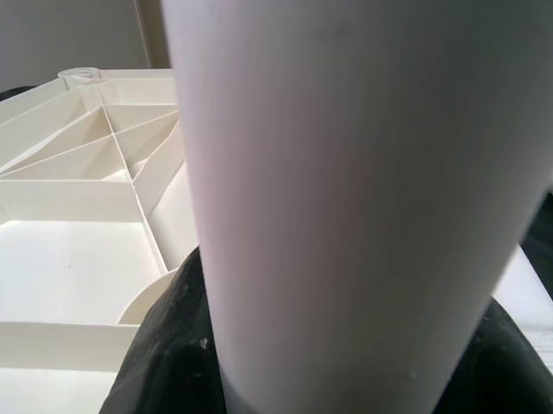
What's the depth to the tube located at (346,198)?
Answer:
46 mm
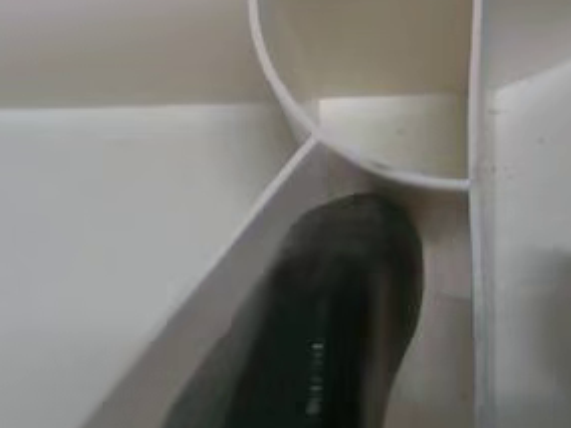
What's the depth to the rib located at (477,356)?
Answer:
96 mm
